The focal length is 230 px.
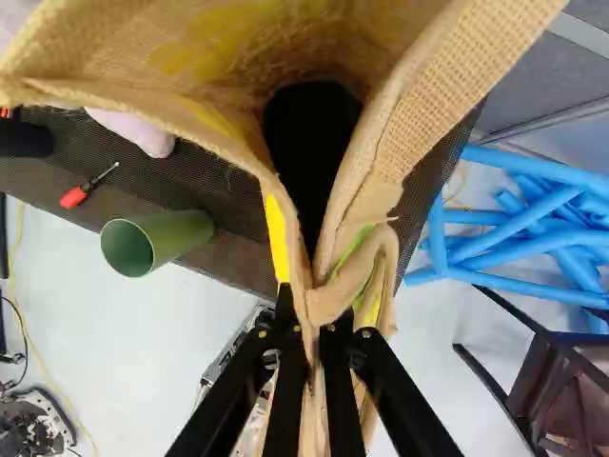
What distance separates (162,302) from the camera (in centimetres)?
131.4

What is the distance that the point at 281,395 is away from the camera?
94mm

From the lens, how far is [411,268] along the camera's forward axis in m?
1.093

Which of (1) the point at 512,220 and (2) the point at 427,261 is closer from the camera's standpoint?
(1) the point at 512,220

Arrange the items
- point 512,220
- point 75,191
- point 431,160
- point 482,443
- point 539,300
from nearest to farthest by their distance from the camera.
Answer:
point 431,160
point 75,191
point 512,220
point 539,300
point 482,443

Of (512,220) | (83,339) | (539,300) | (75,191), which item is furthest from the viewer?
(83,339)

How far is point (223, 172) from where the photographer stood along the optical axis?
0.447m

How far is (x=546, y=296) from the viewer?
0.875 meters

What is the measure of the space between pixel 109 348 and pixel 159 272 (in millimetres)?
708

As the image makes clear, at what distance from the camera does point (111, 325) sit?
1.391 meters

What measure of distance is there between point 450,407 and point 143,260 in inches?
63.37

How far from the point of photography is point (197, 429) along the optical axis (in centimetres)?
8.2

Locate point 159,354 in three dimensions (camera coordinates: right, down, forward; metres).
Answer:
(-0.960, 0.728, 1.397)

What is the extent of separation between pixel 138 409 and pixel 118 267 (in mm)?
1894

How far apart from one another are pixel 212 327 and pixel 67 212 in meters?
0.983

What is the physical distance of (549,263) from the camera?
3.318ft

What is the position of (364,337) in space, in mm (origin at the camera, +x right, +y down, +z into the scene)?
(28, 54, 123)

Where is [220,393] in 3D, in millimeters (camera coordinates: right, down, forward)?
(-39, 65, 94)

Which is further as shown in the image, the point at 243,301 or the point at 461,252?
the point at 243,301

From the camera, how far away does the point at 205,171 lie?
0.451 metres

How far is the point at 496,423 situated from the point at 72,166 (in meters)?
2.066

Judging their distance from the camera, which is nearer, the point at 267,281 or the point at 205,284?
the point at 267,281

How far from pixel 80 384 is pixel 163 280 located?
1159mm
